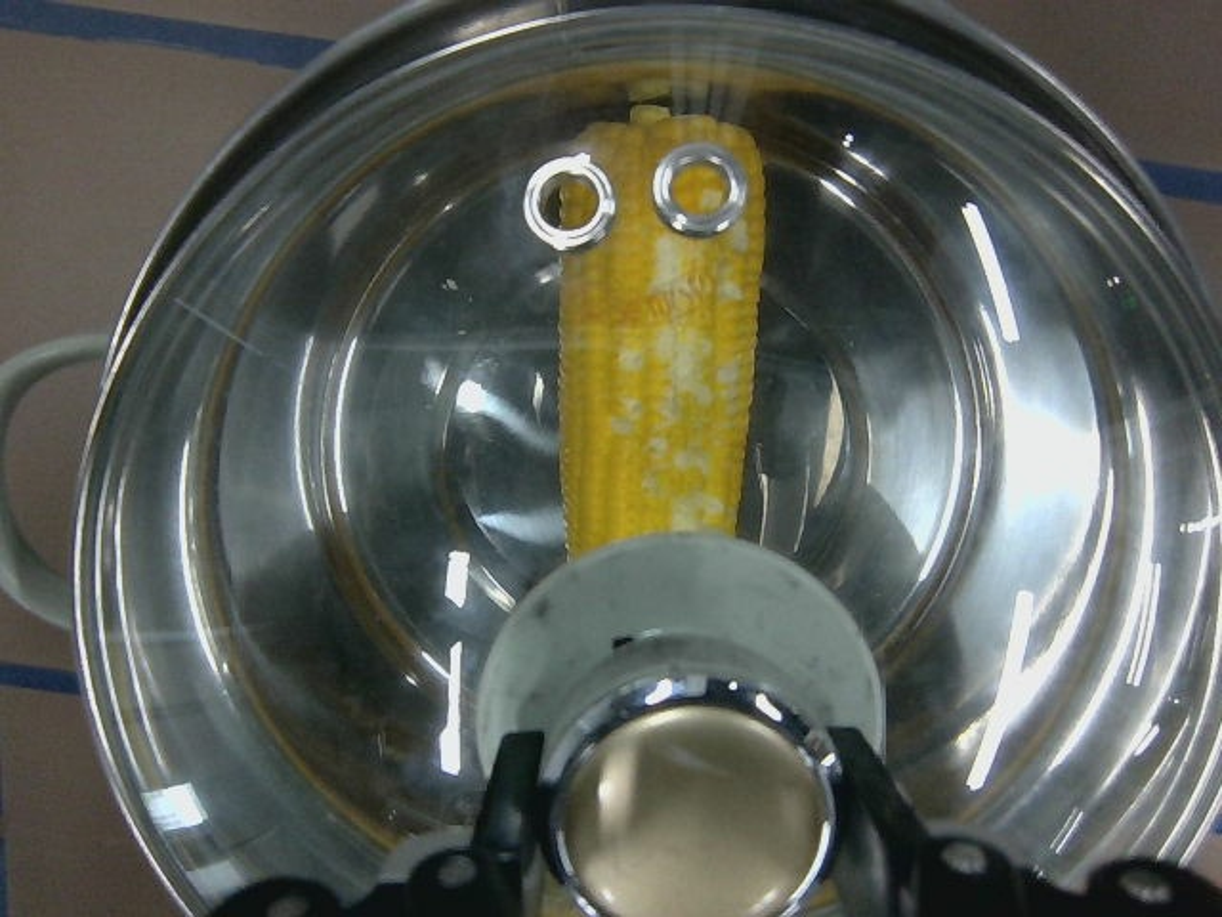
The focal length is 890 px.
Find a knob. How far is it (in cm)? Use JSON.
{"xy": [688, 820], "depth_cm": 12.2}
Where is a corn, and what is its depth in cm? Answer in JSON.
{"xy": [657, 383], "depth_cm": 21.7}
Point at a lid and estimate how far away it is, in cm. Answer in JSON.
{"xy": [993, 383], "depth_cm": 23.8}
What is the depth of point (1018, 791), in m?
0.214
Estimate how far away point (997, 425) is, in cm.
24.2
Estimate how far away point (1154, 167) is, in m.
0.286
